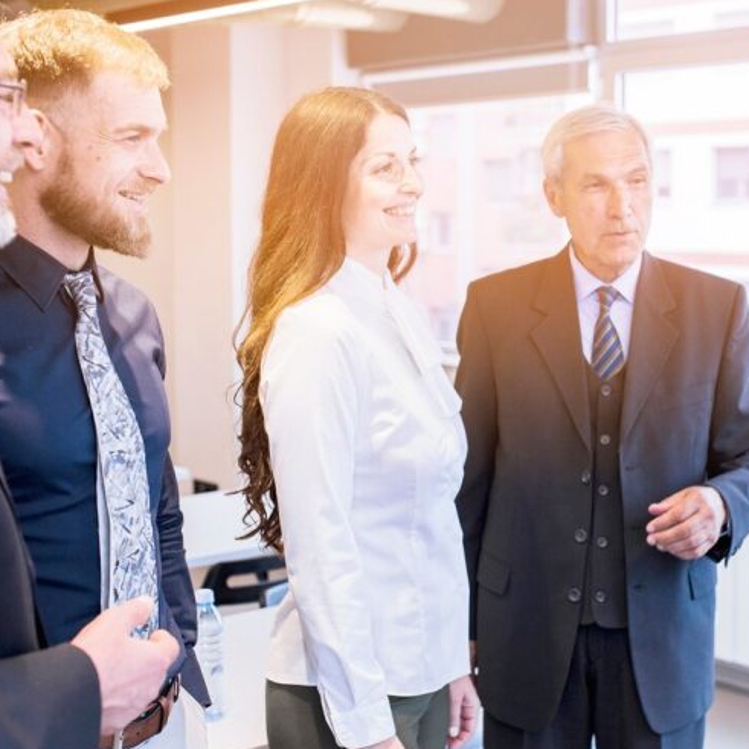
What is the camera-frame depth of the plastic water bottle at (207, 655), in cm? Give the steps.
Edges: (208, 588), (212, 722)
Physical size parallel to the image plane ≈ 30.9 cm
Size in pixels = √((212 − 208)² + (722 − 588)²) = 134 px
Focal length ≈ 1220 px
Distance = focal length × physical size ÷ size in pixels = 1220 × 30.9 ÷ 134 = 281.3 cm
